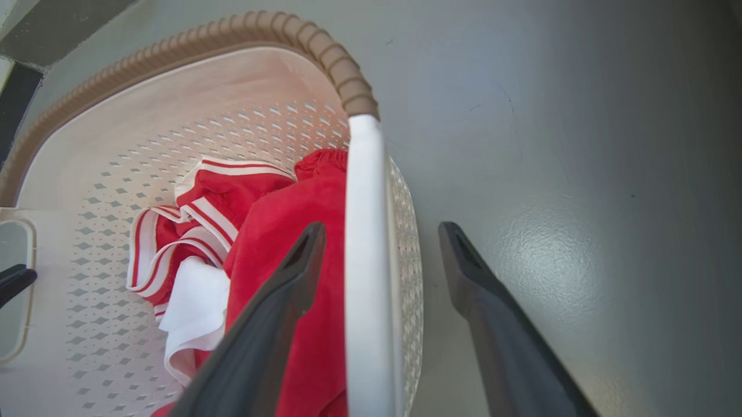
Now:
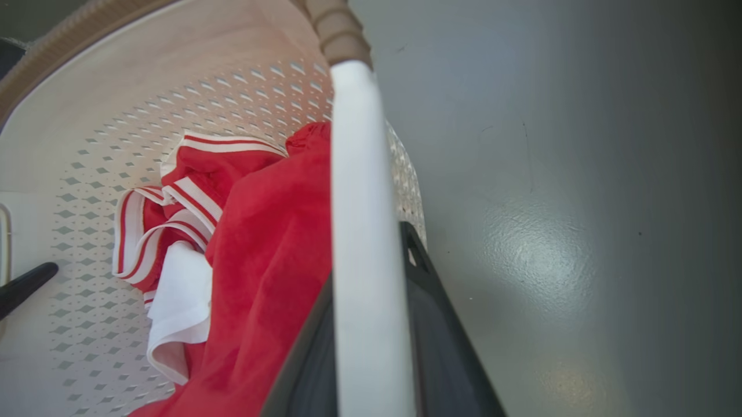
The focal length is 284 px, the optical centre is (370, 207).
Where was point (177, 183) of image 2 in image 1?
[194, 202]
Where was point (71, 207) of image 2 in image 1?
[90, 225]
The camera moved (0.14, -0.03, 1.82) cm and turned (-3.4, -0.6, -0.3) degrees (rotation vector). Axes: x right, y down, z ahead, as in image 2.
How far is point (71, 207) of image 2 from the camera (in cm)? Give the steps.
Match in image 1: (90, 225)
Lens distortion: too large to triangulate
Depth ≈ 19.3 cm
